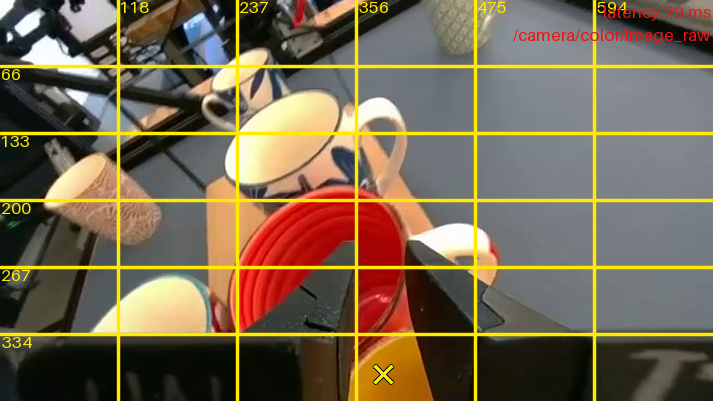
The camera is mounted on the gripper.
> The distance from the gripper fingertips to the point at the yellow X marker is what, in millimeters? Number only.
51
